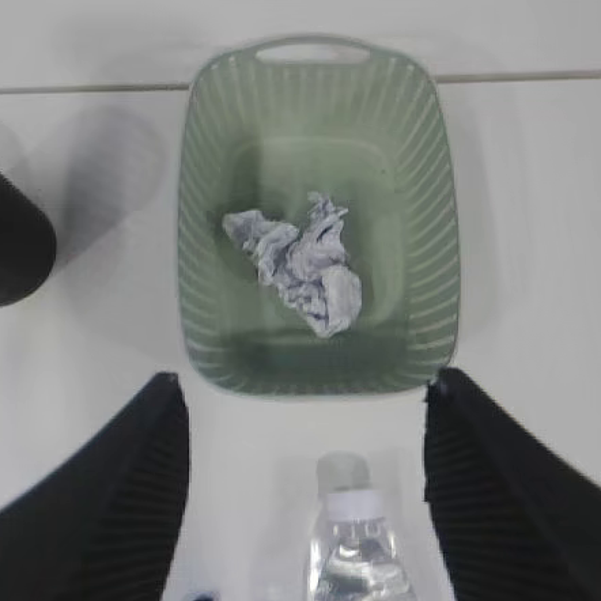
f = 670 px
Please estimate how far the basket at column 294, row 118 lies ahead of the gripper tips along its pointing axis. Looks like 14.6 in.
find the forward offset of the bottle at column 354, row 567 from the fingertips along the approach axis 6.5 in.
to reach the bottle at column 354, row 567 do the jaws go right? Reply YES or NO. YES
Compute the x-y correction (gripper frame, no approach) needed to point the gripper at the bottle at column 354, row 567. Move 1.2 in to the right and 9.4 in down.
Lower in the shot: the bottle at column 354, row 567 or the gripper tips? In the shot, the bottle at column 354, row 567 appears lower than the gripper tips.
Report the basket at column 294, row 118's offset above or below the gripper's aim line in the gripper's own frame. The TCP, moving up or down in the end effector's frame to center on the basket at column 294, row 118, needs to go 1.5 in down.
